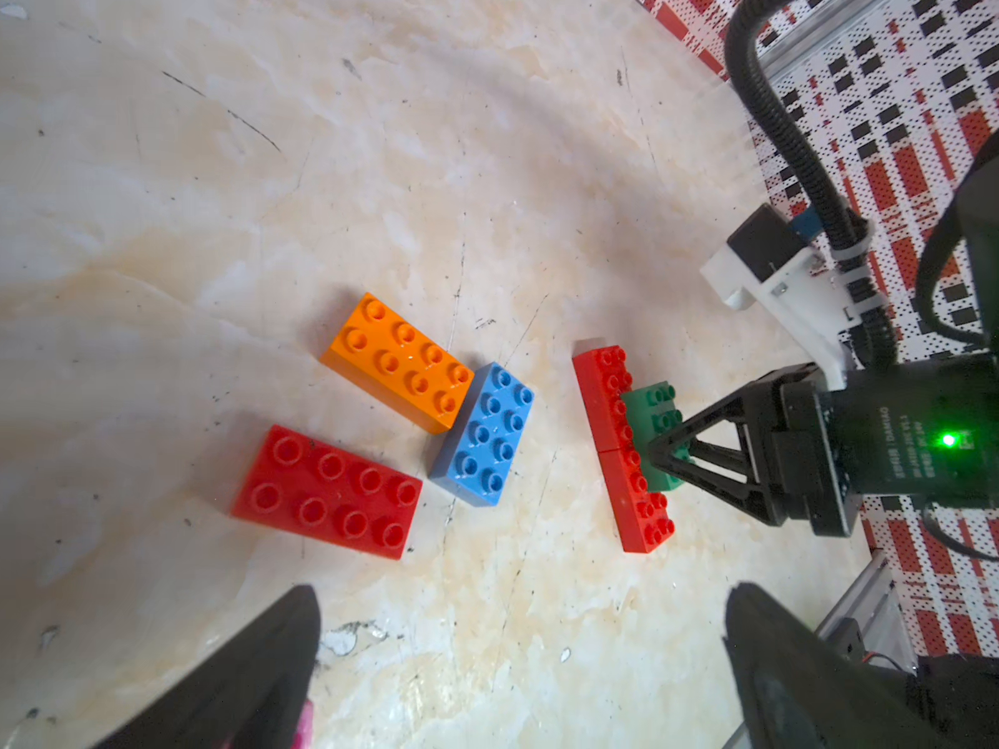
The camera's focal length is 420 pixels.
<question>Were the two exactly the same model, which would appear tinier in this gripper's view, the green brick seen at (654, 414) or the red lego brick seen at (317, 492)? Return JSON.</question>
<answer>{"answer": "the green brick"}</answer>
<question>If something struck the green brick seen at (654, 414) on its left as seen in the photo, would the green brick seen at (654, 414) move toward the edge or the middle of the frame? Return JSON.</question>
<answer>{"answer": "the edge"}</answer>
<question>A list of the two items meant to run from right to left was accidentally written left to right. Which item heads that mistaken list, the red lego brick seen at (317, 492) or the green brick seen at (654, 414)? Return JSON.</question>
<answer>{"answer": "the red lego brick"}</answer>
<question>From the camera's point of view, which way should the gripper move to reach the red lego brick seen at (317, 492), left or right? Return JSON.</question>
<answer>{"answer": "left"}</answer>
